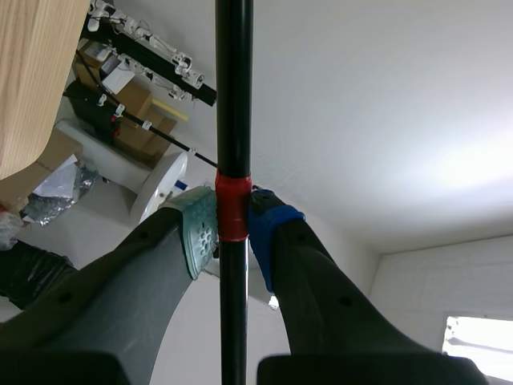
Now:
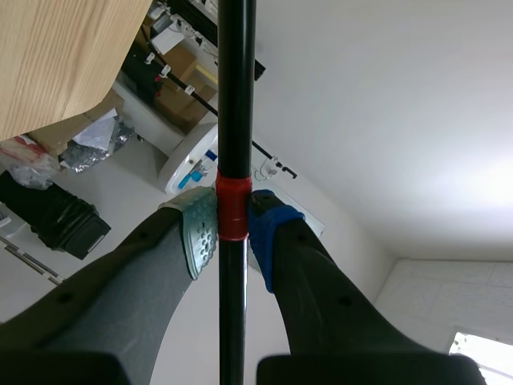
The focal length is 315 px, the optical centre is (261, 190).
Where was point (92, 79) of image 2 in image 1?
[23, 134]
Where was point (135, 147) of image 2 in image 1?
[102, 190]
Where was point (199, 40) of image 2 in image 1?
[150, 75]
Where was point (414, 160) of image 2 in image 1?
[376, 158]
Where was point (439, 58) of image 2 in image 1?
[378, 61]
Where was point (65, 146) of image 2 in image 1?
[26, 201]
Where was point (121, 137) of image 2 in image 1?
[85, 182]
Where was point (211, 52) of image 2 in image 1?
[163, 85]
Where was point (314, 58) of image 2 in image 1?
[264, 76]
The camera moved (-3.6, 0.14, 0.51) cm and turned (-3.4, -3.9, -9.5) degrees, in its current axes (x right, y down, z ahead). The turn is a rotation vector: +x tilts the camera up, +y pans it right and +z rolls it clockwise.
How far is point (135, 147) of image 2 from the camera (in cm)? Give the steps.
Same point in image 1: (102, 190)
Lens distortion: small
Without the rotation = (102, 190) rotated by (3.4, 3.9, 9.5) degrees = (131, 148)
Shift in x = 131 - 135 = -4 px, too small to triangulate
Estimated depth ≈ 232.1 cm
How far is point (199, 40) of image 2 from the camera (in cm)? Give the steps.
Same point in image 1: (150, 75)
Lens distortion: small
Without the rotation = (150, 75) rotated by (3.4, 3.9, 9.5) degrees = (193, 41)
Shift in x = 193 - 199 = -6 px, too small to triangulate
Estimated depth ≈ 170.6 cm
